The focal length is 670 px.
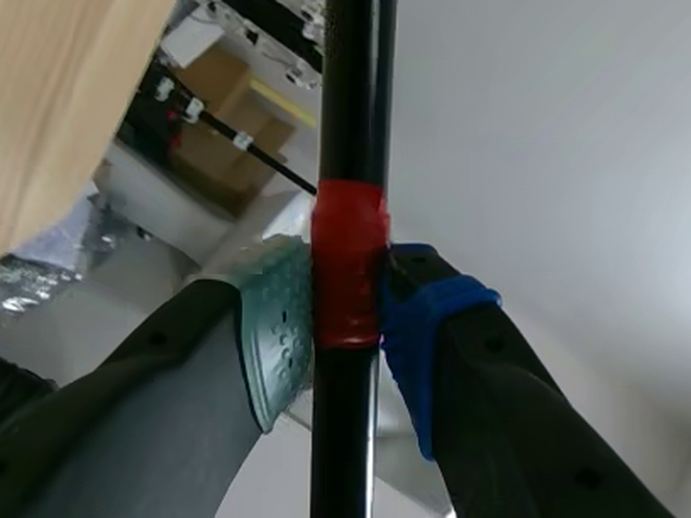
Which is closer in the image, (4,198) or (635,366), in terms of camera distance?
(4,198)

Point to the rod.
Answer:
(356, 46)

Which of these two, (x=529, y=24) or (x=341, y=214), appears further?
(x=529, y=24)

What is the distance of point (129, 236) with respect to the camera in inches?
93.01

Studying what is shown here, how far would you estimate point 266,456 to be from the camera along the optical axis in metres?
2.35

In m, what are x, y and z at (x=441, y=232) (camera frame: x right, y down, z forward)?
(0.353, -0.097, 2.413)

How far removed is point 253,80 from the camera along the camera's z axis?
2320 mm

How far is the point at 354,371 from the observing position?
0.13 m

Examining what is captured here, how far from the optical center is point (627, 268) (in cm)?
198.3

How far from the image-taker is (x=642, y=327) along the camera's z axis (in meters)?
2.21

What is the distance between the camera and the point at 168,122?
2.18m

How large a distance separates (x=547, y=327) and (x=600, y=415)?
42.6cm

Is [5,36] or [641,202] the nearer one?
[5,36]

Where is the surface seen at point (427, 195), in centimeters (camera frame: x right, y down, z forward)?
(28.5, -21.9, 226.6)

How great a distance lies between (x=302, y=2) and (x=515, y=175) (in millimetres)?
775

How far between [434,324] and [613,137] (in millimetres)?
1654

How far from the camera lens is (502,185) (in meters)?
1.99

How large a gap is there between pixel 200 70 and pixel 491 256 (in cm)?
118.3
